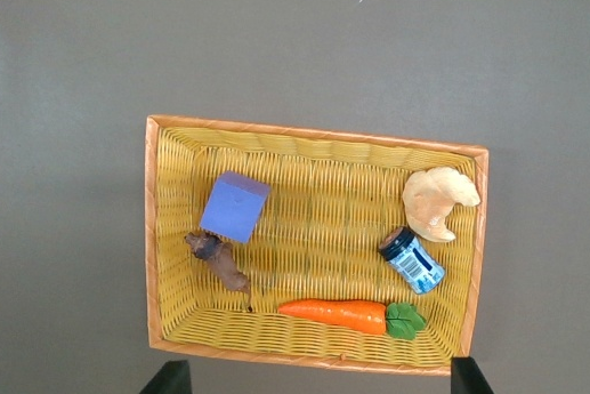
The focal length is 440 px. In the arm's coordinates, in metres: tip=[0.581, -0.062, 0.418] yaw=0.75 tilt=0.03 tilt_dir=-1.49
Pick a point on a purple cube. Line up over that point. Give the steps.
Purple cube: pixel (236, 201)
Where the gripper would land: (346, 205)
Gap right in the picture ≈ -0.124 m
Gap up in the picture ≈ 0.015 m
Picture right, in the arm's axes = (cos(yaw), sin(yaw)) = (cos(0.75), sin(0.75)) = (0.732, 0.682)
Picture up, in the arm's axes = (-sin(yaw), cos(yaw)) = (-0.682, 0.732)
Move = gap right * picture right + gap up * picture up = -0.124 * (0.732, 0.682) + 0.015 * (-0.682, 0.732) = (-0.101, -0.074) m
Target = tip + move = (0.581, -0.062) + (-0.101, -0.074) = (0.480, -0.136) m
Length of the move = sqrt((-0.101)^2 + (-0.074)^2) = 0.125 m
Lined up before moving (within 0.02 m)? 0.125 >= 0.02, so no
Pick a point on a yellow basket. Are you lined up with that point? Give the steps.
Yellow basket: pixel (334, 202)
Where the gripper would land: (346, 205)
Gap right in the picture ≈ -0.014 m
Gap up in the picture ≈ 0.004 m
Picture right, in the arm's axes = (cos(yaw), sin(yaw)) = (cos(0.75), sin(0.75)) = (0.732, 0.682)
Picture up, in the arm's axes = (-sin(yaw), cos(yaw)) = (-0.682, 0.732)
Move = gap right * picture right + gap up * picture up = -0.014 * (0.732, 0.682) + 0.004 * (-0.682, 0.732) = (-0.013, -0.007) m
Target = tip + move = (0.581, -0.062) + (-0.013, -0.007) = (0.568, -0.069) m
Length of the move = sqrt((-0.013)^2 + (-0.007)^2) = 0.015 m
Lined up (within 0.02 m)? 0.015 < 0.02, so yes
